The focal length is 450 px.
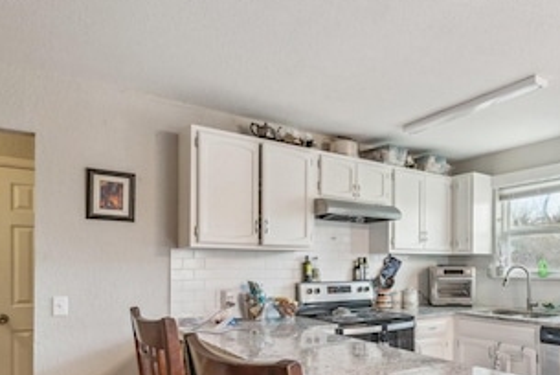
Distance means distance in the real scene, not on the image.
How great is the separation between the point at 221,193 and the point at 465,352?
2.33m

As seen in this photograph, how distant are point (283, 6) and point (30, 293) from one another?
119 inches

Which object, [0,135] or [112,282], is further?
[0,135]

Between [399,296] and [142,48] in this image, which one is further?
[399,296]

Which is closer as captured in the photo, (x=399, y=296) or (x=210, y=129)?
(x=210, y=129)

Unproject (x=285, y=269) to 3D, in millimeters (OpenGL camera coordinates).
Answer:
(79, -693, -3717)

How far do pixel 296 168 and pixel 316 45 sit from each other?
1.18 meters

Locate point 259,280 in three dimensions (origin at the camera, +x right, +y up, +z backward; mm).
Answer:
(-124, -756, -3604)

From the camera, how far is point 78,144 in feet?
10.7

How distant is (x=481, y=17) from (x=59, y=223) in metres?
2.68

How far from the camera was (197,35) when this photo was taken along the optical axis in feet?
8.42

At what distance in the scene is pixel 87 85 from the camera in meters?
3.34

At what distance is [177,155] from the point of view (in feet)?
11.5

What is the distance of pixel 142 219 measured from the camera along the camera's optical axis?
335 centimetres

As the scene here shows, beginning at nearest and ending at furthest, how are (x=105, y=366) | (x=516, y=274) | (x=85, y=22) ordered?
1. (x=85, y=22)
2. (x=105, y=366)
3. (x=516, y=274)

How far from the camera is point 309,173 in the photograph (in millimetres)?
3584

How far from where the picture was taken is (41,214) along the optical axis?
3.09 m

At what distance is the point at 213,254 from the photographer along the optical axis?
3.51 meters

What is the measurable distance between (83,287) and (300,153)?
1709mm

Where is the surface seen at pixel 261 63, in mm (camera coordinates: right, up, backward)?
(-55, 674, -2802)

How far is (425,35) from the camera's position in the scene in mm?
2306

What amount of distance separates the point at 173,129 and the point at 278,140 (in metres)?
0.73

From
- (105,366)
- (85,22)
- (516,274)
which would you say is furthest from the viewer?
(516,274)
